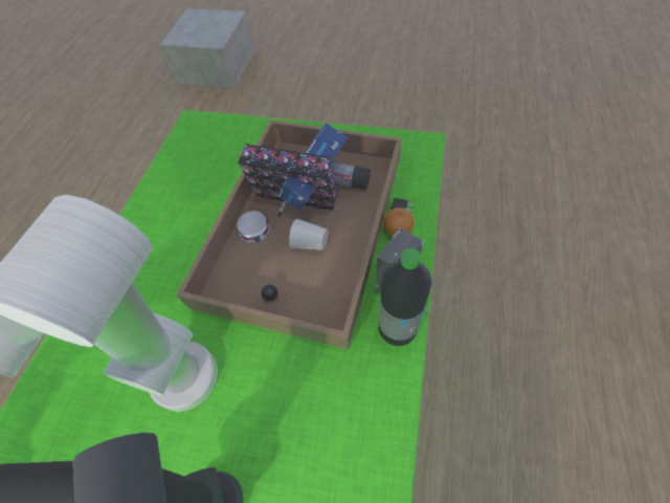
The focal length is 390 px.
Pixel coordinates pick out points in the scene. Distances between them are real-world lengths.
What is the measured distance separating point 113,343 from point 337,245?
604mm

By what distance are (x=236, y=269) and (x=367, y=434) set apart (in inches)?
19.56

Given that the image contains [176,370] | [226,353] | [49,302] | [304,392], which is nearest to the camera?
[49,302]

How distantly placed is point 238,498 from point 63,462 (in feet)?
1.242

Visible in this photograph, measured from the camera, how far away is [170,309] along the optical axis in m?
0.953

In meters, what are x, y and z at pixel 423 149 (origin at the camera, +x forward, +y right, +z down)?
(1.181, 0.266, -0.306)

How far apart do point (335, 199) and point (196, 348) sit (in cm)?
51.4

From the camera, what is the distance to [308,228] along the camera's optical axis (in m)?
0.963

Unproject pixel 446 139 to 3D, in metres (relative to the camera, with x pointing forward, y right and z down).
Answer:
(2.397, 0.679, -0.679)

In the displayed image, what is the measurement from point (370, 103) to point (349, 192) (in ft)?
5.697

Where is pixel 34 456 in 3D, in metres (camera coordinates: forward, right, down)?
(0.798, -0.611, 0.415)

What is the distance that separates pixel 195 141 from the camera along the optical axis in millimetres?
1264

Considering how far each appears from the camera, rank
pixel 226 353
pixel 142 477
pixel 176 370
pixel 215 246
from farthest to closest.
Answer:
1. pixel 215 246
2. pixel 226 353
3. pixel 176 370
4. pixel 142 477

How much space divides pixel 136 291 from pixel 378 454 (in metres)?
0.546

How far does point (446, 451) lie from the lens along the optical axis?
1.514 meters

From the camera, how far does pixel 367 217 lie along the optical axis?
1.057 m

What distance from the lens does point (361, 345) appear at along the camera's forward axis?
2.871 feet

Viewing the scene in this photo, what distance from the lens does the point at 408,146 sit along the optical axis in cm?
119.2

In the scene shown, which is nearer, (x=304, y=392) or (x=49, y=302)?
(x=49, y=302)

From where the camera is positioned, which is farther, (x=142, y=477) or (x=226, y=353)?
(x=226, y=353)

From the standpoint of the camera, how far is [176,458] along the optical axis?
2.555 ft

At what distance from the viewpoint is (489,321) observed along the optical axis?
5.826 ft

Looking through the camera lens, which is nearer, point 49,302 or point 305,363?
point 49,302
